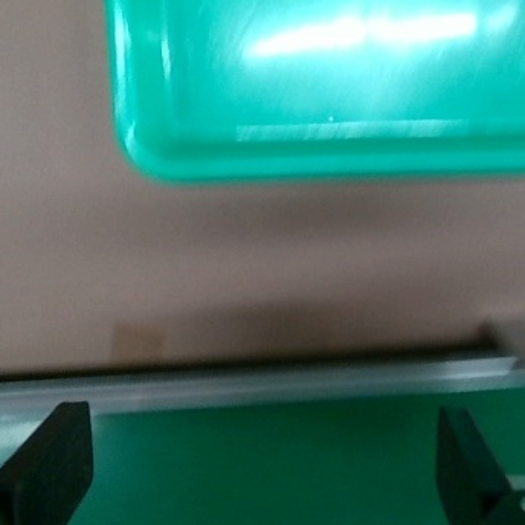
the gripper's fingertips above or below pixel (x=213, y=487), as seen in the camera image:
above
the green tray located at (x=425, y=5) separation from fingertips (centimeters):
21.6
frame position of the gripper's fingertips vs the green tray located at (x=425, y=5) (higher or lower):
lower
